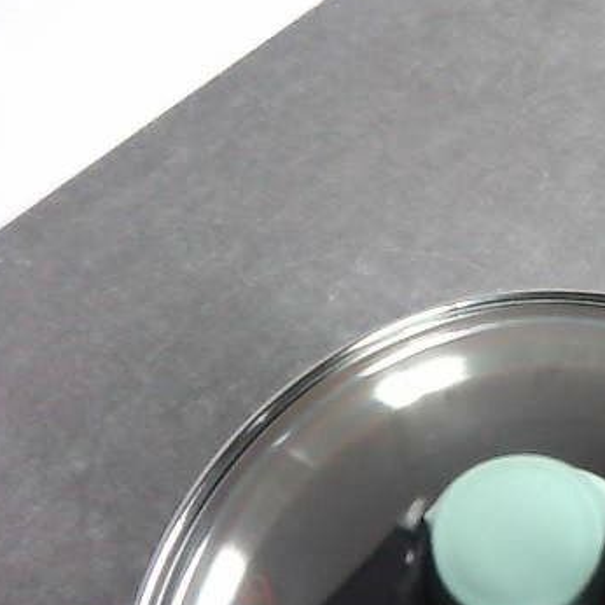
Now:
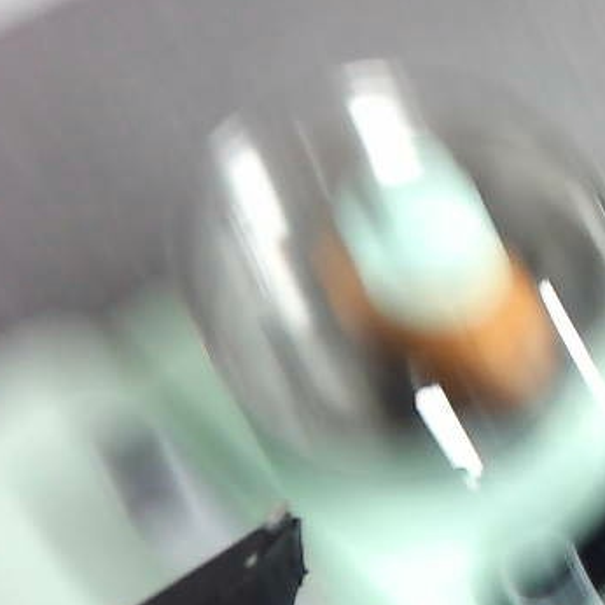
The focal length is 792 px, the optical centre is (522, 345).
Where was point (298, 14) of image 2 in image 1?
[318, 193]
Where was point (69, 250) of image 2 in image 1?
[50, 545]
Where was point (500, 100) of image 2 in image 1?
[576, 248]
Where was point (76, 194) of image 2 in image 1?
[60, 466]
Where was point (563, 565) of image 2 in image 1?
out of view
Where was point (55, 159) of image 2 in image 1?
[36, 424]
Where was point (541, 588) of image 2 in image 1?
out of view
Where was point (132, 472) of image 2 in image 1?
out of view
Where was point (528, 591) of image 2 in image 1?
out of view
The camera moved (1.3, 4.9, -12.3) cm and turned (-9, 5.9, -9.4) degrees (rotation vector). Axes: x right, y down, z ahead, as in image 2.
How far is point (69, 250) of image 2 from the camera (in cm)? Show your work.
Match in image 1: (50, 545)
Lens distortion: small
Without the rotation = (50, 545) rotated by (9, -5.9, 9.4) degrees = (-75, 337)
Parallax in x = -75 - 69 = -144 px
Pixels from centre = -75 - 522 = -597 px
Depth = (focal length × move right - pixels from centre × move ahead) / parallax = (792 × 1.3 - (-597) × (-12.3)) / (-144) = (1029.6 - 7343.1) / (-144) = -6313.5 / (-144) = 43.8 cm
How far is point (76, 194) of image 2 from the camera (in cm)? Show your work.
Match in image 1: (60, 466)
Lens distortion: small
Without the rotation = (60, 466) rotated by (9, -5.9, 9.4) degrees = (-59, 256)
Parallax in x = -59 - 76 = -135 px
Pixels from centre = -59 - 522 = -581 px
Depth = (focal length × move right - pixels from centre × move ahead) / parallax = (792 × 1.3 - (-581) × (-12.3)) / (-135) = (1029.6 - 7146.3) / (-135) = -6116.7 / (-135) = 45.3 cm
